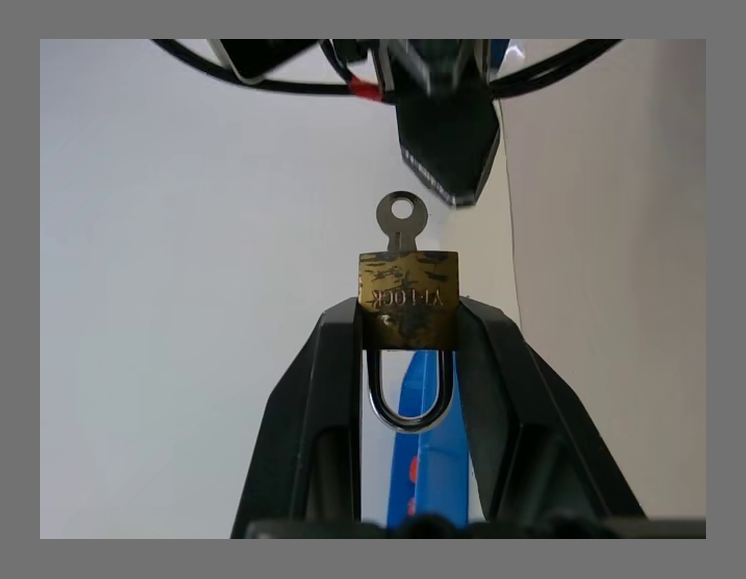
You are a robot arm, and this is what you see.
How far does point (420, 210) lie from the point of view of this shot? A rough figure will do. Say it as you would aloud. Eleven centimetres.
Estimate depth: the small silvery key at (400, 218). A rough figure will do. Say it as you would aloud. Eleven centimetres.
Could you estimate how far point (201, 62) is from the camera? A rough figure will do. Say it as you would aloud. Fifteen centimetres.
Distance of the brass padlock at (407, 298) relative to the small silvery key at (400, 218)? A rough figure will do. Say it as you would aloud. Three centimetres.
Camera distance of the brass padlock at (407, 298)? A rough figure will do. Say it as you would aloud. Nine centimetres.
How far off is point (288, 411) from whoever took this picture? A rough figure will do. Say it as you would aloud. Six centimetres.
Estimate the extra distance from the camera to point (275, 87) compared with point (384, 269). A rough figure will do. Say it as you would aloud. Eight centimetres.
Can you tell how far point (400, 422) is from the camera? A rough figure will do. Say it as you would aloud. Ten centimetres.
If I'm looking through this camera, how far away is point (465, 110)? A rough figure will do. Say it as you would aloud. Eleven centimetres.
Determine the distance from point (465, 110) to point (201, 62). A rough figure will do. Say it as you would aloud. Eleven centimetres.
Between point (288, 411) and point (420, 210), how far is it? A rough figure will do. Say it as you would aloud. Seven centimetres.
